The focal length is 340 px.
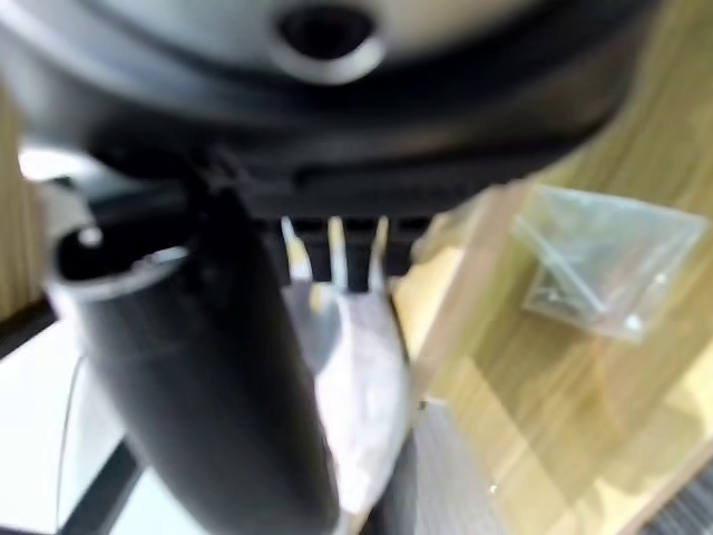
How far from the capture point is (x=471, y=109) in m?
0.047

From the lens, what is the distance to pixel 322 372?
18.5 cm

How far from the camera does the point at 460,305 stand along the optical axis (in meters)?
0.119

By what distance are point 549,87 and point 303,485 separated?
0.284 ft

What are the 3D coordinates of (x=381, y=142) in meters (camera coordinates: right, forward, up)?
(0.004, 0.050, 0.020)

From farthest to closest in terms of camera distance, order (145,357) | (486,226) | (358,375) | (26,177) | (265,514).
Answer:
1. (26,177)
2. (358,375)
3. (486,226)
4. (265,514)
5. (145,357)

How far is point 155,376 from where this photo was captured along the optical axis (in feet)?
0.172

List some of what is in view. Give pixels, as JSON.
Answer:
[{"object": "pale slipper", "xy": [351, 380]}, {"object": "small clear bag", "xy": [602, 269]}]

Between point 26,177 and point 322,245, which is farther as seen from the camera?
point 26,177

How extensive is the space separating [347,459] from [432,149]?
128 mm

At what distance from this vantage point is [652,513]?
0.222 m

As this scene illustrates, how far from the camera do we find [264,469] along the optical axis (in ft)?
0.219

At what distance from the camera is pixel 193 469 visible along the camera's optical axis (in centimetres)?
6.2

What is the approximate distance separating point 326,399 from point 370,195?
12.4cm

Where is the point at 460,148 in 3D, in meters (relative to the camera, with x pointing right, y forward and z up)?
(0.016, 0.052, 0.020)

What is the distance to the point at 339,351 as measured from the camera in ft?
0.546

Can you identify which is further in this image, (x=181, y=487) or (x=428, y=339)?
(x=428, y=339)
